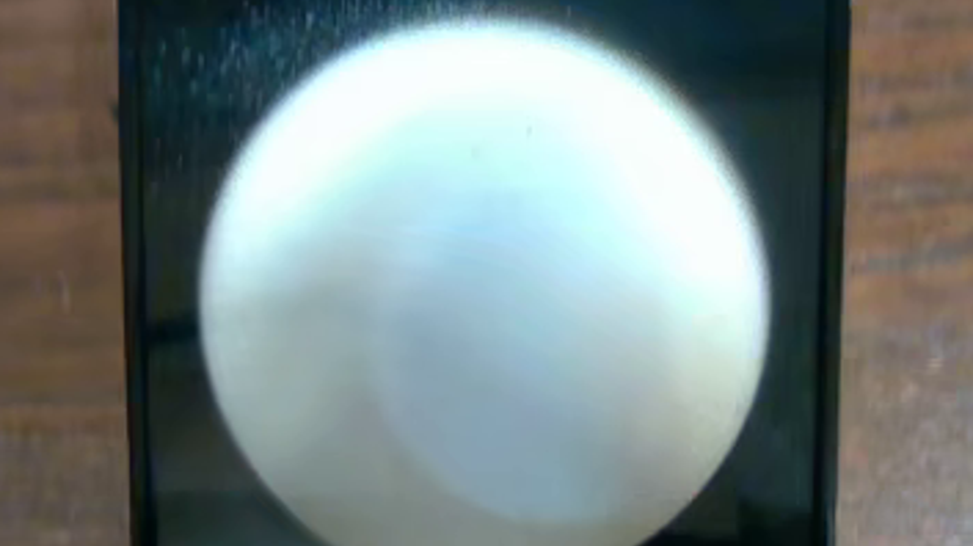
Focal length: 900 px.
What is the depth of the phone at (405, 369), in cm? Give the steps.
Physical span ≈ 7.7 cm
Endpoints: (128, 369), (836, 369)
Apparent span = 836 − 128 = 708 px
Distance from the camera = focal length × physical span / apparent span = 900 × 7.7 / 708 = 9.8 cm
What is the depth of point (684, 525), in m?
0.096
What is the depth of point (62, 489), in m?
0.100
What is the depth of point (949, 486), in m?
0.100
